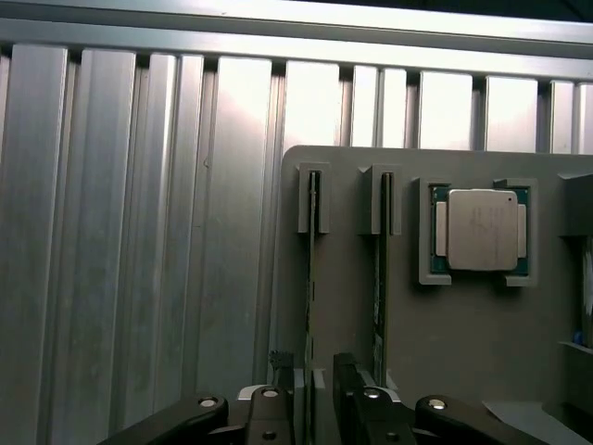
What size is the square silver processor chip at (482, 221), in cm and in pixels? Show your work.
Physical size: about 4.2 cm
Edge pixels: (482, 190), (482, 270)
Size in pixels = 270 - 190 = 80 px
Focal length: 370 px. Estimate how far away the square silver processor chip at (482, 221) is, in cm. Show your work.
Distance = focal length * physical size / size in pixels = 370 * 4.2 / 80 = 19.4 cm
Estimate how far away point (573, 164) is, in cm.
20.9
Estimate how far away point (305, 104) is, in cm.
21.4
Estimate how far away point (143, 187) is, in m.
0.210
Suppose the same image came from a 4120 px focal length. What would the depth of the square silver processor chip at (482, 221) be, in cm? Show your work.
Distance = focal length * physical size / size in pixels = 4120 * 4.2 / 80 = 216.3 cm
